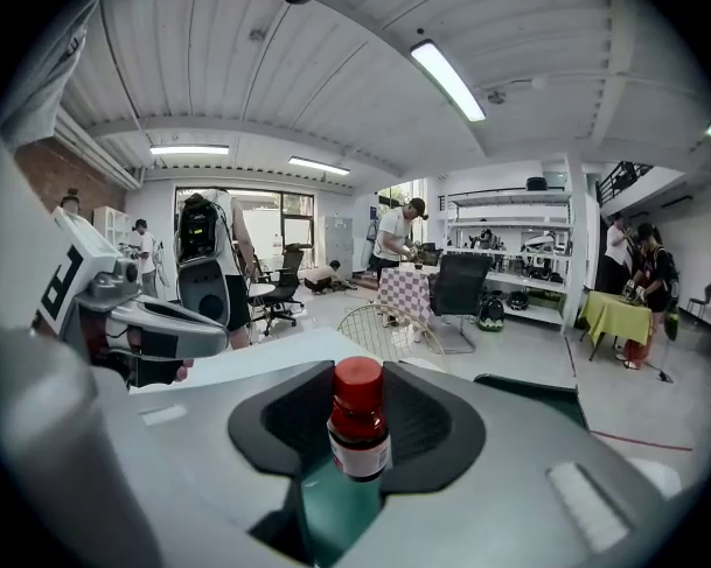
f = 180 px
Operator: What's nearer the camera in this picture, the spot at pixel [444, 288] or the spot at pixel [245, 144]?
Robot: spot at pixel [444, 288]
Operator: From the camera, how far is the spot at pixel [460, 166]? In m, please. Roughly is fine.
Robot: 2.7
Operator: How far does the camera sit from the spot at pixel [281, 346]? In m, please. Roughly is fine.
Robot: 0.4
Operator: Where along the depth axis is the spot at pixel [211, 371], counting from the camera? In m, please. Roughly is fine.
Robot: 0.3
